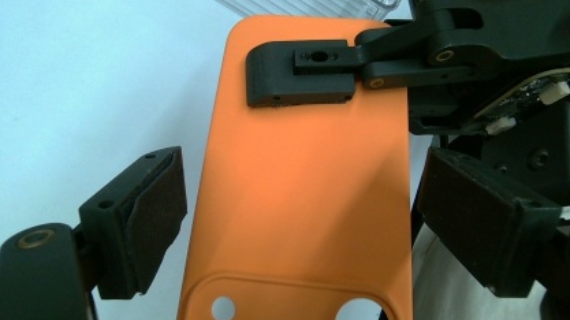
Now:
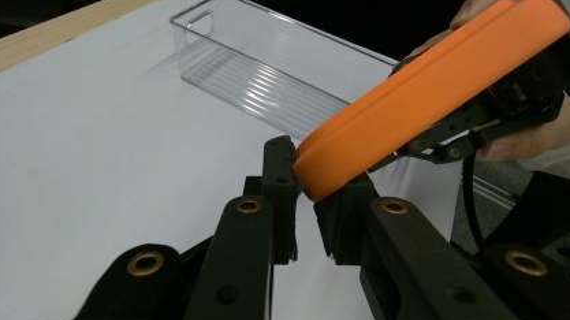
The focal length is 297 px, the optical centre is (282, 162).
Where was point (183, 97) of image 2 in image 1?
out of view
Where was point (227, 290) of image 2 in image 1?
on the gripper
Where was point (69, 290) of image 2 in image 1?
out of view
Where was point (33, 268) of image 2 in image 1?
out of view
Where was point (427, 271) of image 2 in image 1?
on the gripper
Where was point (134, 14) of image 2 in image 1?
out of view
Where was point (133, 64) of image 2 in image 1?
out of view
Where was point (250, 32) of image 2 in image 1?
out of view
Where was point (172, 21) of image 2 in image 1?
out of view
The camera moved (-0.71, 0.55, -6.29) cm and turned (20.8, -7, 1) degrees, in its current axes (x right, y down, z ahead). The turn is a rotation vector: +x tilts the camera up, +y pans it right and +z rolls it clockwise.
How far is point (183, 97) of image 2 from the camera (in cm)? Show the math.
Same point in image 1: out of view, so can't triangulate
Depth ≈ 34.4 cm
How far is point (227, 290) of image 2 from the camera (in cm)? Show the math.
Same point in image 1: it moves with the camera, so can't triangulate
Depth ≈ 5.3 cm
